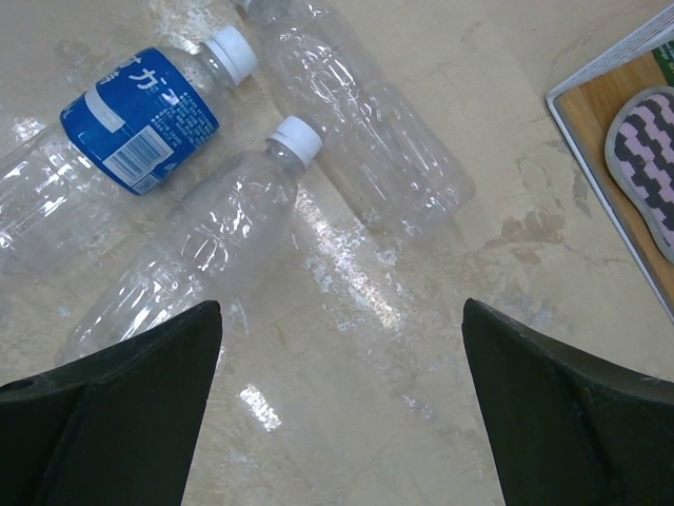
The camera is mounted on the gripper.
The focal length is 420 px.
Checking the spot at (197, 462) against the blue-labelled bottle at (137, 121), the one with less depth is the blue-labelled bottle at (137, 121).
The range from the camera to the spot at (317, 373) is 32 centimetres.
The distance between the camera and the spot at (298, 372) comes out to 31 centimetres.
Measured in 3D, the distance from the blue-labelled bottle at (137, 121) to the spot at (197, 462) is 24 centimetres.
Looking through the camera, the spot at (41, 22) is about 27 centimetres away.
